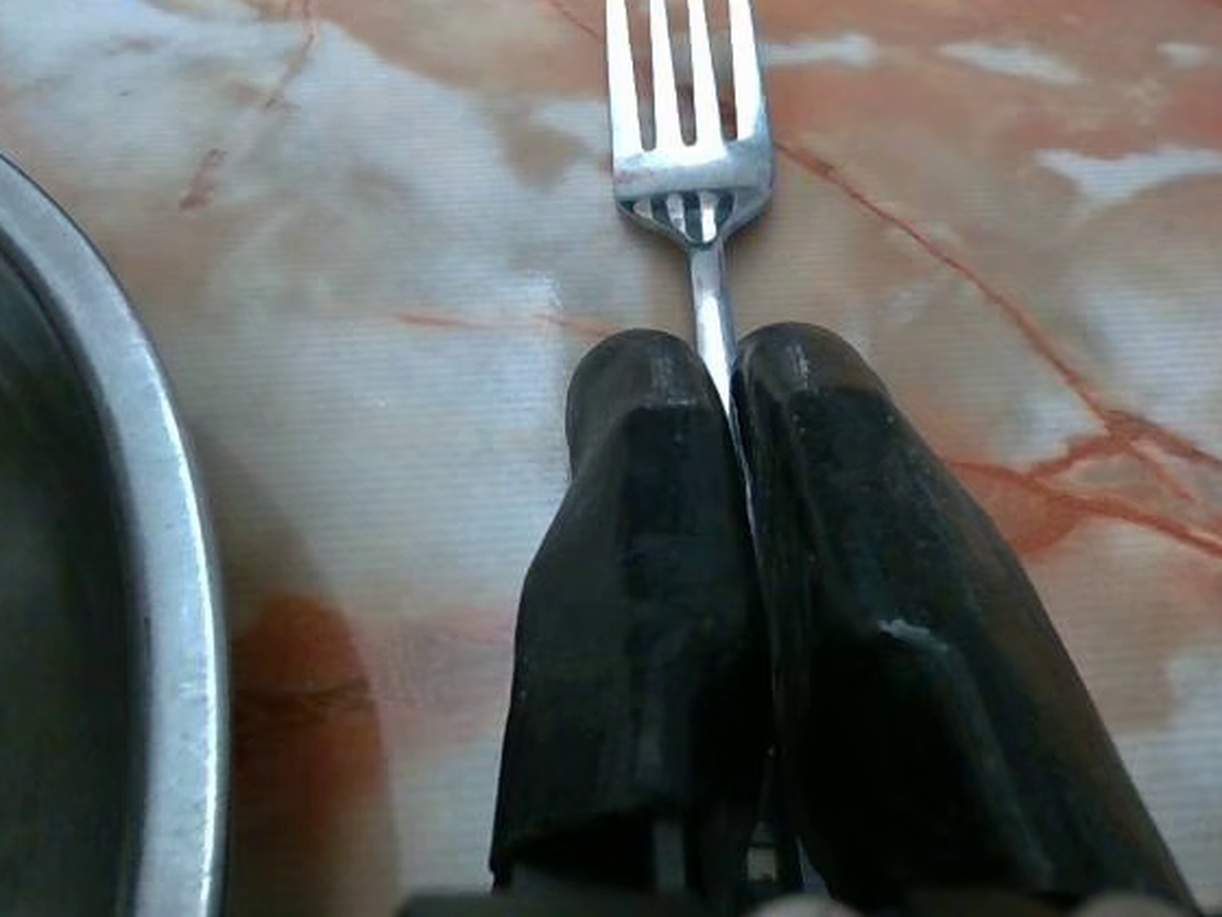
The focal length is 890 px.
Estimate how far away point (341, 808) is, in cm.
8.2
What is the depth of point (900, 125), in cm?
14.1
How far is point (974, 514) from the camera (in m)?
0.063
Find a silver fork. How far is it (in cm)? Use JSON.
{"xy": [697, 191], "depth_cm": 12.7}
